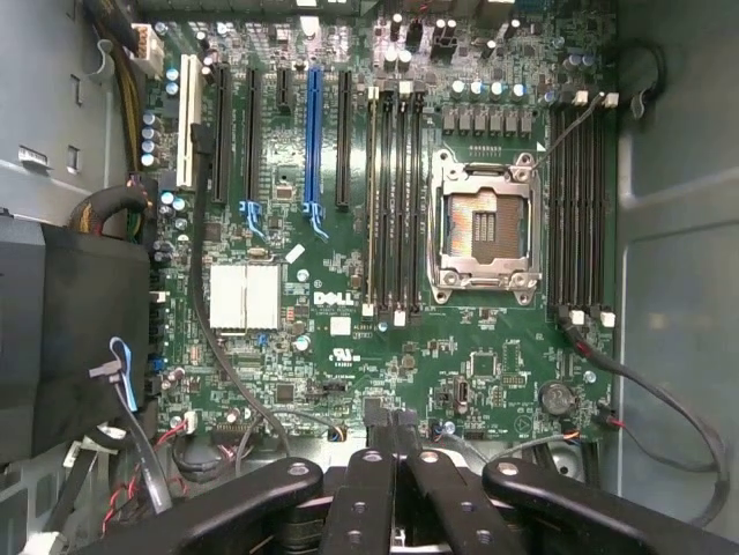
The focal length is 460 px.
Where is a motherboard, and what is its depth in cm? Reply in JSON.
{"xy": [398, 254], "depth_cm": 30.1}
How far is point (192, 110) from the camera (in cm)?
29.1
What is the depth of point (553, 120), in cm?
30.5
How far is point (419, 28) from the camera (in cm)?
29.5
